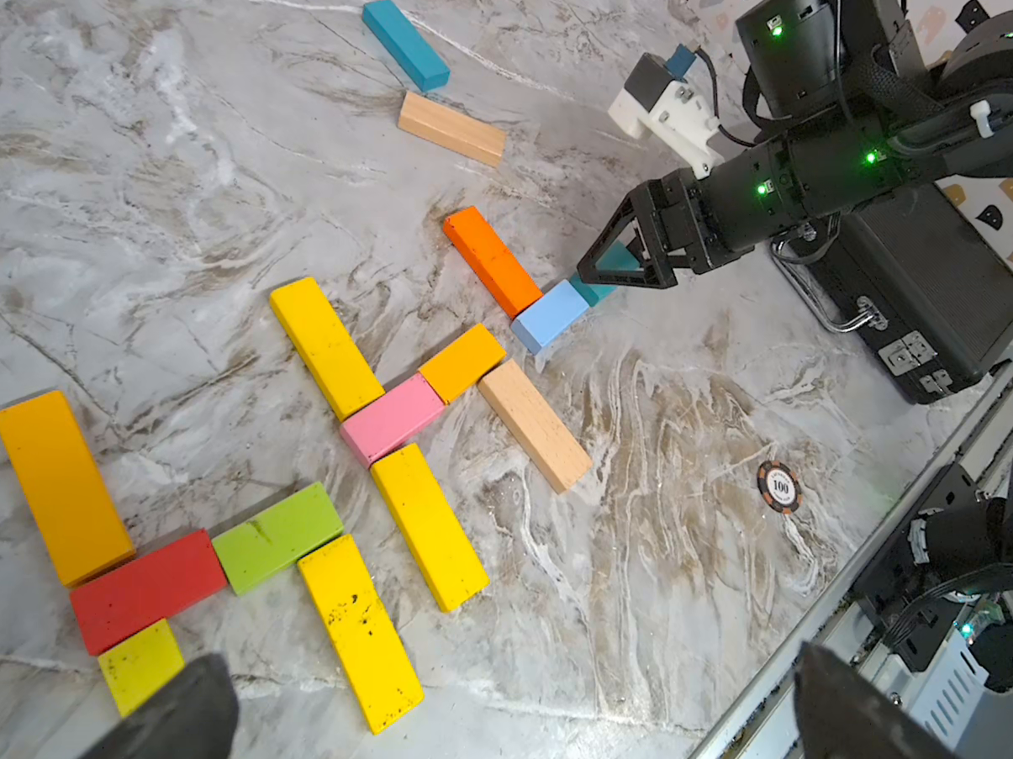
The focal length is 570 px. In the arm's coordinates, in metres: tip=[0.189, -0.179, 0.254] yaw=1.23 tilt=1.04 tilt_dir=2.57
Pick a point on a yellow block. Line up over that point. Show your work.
Yellow block: pixel (440, 546)
Spot straight below the gripper: (345, 701)
Offset right in the picture ≈ 0.041 m
Offset up in the picture ≈ 0.072 m
Picture right, in the arm's axes = (cos(yaw), sin(yaw)) = (cos(1.23), sin(1.23)) = (0.334, 0.942)
Picture up, in the arm's axes = (-sin(yaw), cos(yaw)) = (-0.942, 0.334)
Move = offset right × picture right + offset up × picture up = 0.041 × (0.334, 0.942) + 0.072 × (-0.942, 0.334) = (-0.054, 0.063) m
Goal = tip + move = (0.189, -0.179) + (-0.054, 0.063) = (0.135, -0.116) m
Length of the move = √((-0.054)² + 0.063²) = 0.083 m
Already lined up (within 0.02 m)? 0.083 ≥ 0.02, so no
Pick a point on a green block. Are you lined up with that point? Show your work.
Green block: pixel (289, 529)
Spot straight below the gripper: (345, 701)
Offset right in the picture ≈ -0.041 m
Offset up in the picture ≈ 0.074 m
Picture right, in the arm's axes = (cos(yaw), sin(yaw)) = (cos(1.23), sin(1.23)) = (0.334, 0.942)
Picture up, in the arm's axes = (-sin(yaw), cos(yaw)) = (-0.942, 0.334)
Move = offset right × picture right + offset up × picture up = -0.041 × (0.334, 0.942) + 0.074 × (-0.942, 0.334) = (-0.083, -0.014) m
Goal = tip + move = (0.189, -0.179) + (-0.083, -0.014) = (0.106, -0.193) m
Length of the move = √((-0.083)² + (-0.014)²) = 0.084 m
Lined up (within 0.02 m)? 0.084 ≥ 0.02, so no
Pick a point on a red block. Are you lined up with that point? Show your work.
Red block: pixel (177, 575)
Spot straight below the gripper: (345, 701)
Offset right in the picture ≈ -0.089 m
Offset up in the picture ≈ 0.049 m
Picture right, in the arm's axes = (cos(yaw), sin(yaw)) = (cos(1.23), sin(1.23)) = (0.334, 0.942)
Picture up, in the arm's axes = (-sin(yaw), cos(yaw)) = (-0.942, 0.334)
Move = offset right × picture right + offset up × picture up = -0.089 × (0.334, 0.942) + 0.049 × (-0.942, 0.334) = (-0.076, -0.067) m
Goal = tip + move = (0.189, -0.179) + (-0.076, -0.067) = (0.113, -0.246) m
Length of the move = √((-0.076)² + (-0.067)²) = 0.101 m
Lined up (within 0.02 m)? 0.101 ≥ 0.02, so no
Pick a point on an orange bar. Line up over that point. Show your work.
Orange bar: pixel (480, 245)
Spot straight below the gripper: (345, 701)
Offset right in the picture ≈ 0.057 m
Offset up in the picture ≈ 0.281 m
Picture right, in the arm's axes = (cos(yaw), sin(yaw)) = (cos(1.23), sin(1.23)) = (0.334, 0.942)
Picture up, in the arm's axes = (-sin(yaw), cos(yaw)) = (-0.942, 0.334)
Move = offset right × picture right + offset up × picture up = 0.057 × (0.334, 0.942) + 0.281 × (-0.942, 0.334) = (-0.246, 0.148) m
Goal = tip + move = (0.189, -0.179) + (-0.246, 0.148) = (-0.057, -0.031) m
Length of the move = √((-0.246)² + 0.148²) = 0.287 m
Already lined up (within 0.02 m)? 0.287 ≥ 0.02, so no
